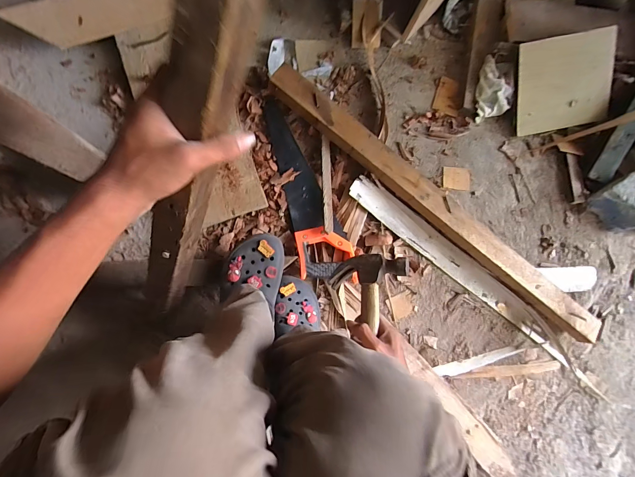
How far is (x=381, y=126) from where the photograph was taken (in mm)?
729

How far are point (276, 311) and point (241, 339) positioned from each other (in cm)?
37.3

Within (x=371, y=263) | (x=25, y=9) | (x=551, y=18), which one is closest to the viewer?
(x=371, y=263)

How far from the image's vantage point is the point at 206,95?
0.23 metres

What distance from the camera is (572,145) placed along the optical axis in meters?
0.76

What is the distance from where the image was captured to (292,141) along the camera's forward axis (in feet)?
2.25

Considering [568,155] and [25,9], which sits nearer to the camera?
[25,9]

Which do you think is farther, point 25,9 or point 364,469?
point 25,9

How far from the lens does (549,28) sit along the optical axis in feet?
2.39

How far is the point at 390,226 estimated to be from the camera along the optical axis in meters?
0.71

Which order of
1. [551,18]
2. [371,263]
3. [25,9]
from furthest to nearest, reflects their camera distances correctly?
[551,18] > [25,9] > [371,263]

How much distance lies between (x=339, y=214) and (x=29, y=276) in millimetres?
535

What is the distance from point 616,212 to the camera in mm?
751

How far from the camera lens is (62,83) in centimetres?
65.7

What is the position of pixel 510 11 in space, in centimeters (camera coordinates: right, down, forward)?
(44.7, -52.6, 72.9)

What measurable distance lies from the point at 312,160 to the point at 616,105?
736 mm

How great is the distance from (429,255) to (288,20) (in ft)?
2.10

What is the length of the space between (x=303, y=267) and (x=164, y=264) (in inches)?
11.78

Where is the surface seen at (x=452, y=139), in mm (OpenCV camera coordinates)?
(328, -240, 765)

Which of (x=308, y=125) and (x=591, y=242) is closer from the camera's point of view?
(x=308, y=125)

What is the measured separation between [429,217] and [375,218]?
0.391 ft

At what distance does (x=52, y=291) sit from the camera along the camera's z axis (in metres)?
0.24

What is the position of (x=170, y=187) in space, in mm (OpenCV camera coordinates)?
(-120, -41, 256)
